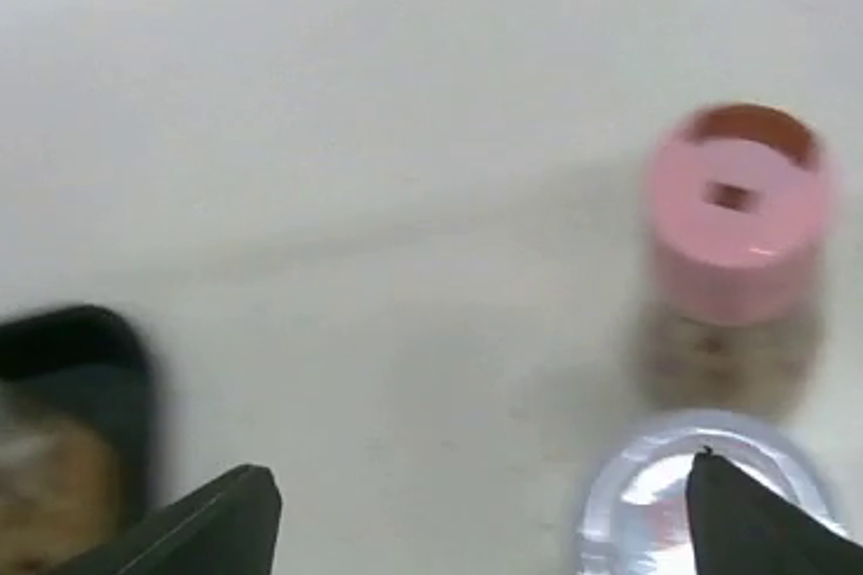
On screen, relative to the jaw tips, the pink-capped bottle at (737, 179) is higher.
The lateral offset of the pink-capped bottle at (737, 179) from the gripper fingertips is 60 mm right.
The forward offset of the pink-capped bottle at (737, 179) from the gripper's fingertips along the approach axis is 95 mm.
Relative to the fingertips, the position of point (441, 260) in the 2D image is higher.
